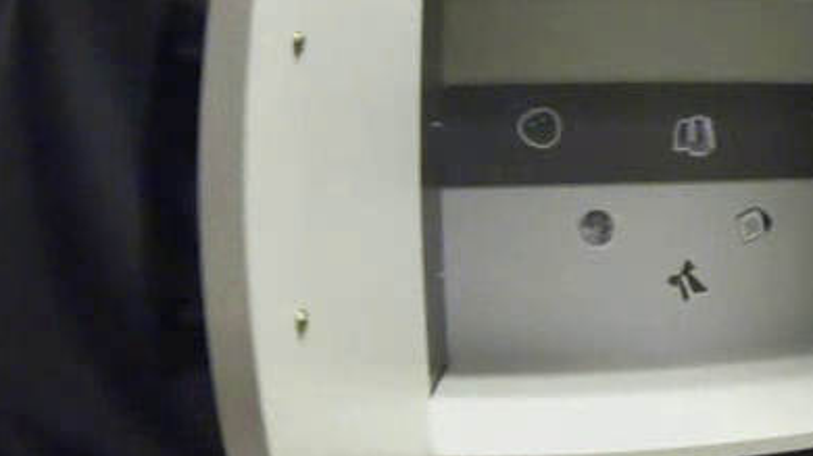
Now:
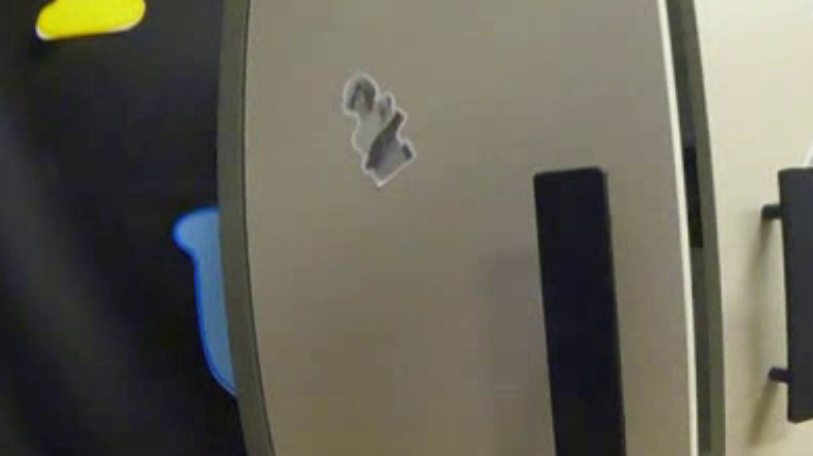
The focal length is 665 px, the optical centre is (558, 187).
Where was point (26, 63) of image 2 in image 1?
out of view
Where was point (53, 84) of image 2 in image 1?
[142, 15]
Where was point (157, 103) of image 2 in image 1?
hidden
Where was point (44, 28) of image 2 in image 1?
out of view
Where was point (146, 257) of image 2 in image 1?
hidden
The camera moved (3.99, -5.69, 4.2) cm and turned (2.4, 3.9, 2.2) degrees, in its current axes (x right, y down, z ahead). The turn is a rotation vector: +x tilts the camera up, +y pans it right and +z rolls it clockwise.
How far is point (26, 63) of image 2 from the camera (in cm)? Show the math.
Match in image 1: out of view, so can't triangulate
Depth by eye: about 70.0 cm
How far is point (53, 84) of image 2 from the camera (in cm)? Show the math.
Match in image 1: (142, 15)
Lens distortion: too large to triangulate
Depth by eye: about 71.3 cm
